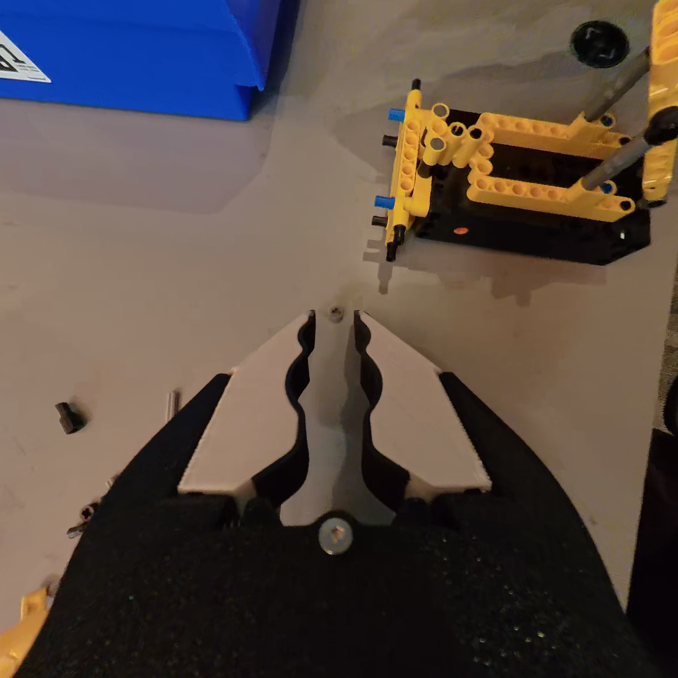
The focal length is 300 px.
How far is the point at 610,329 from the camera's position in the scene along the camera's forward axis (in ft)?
0.519

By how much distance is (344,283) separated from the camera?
167mm

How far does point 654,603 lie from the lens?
0.216 m

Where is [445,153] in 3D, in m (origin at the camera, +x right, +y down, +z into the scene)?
(0.047, -0.083, 0.136)

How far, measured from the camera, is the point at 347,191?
0.582 ft

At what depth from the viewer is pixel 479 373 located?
156mm

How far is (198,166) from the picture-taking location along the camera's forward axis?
0.600 ft

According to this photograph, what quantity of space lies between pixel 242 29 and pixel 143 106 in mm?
94

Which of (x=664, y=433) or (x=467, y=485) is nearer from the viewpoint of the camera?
(x=467, y=485)

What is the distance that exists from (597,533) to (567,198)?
15.5 centimetres

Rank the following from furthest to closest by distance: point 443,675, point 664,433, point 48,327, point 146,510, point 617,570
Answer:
point 664,433 → point 48,327 → point 617,570 → point 146,510 → point 443,675

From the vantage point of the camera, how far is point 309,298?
0.166 meters

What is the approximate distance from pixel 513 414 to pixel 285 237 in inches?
6.09

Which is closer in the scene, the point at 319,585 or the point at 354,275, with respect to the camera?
the point at 319,585

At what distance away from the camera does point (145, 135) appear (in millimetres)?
187

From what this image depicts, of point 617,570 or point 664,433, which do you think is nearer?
point 617,570

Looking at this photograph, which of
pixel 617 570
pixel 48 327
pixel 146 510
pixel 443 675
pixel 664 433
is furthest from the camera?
pixel 664 433

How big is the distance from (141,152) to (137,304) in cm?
9.7

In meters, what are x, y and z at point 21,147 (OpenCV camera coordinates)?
(-0.198, -0.119, 0.188)

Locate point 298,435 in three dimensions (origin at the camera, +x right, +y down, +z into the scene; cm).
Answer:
(-1.0, 2.4, 7.4)

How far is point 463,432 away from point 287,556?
0.050 m

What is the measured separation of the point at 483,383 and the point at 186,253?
0.178m

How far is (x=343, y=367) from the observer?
0.159 meters
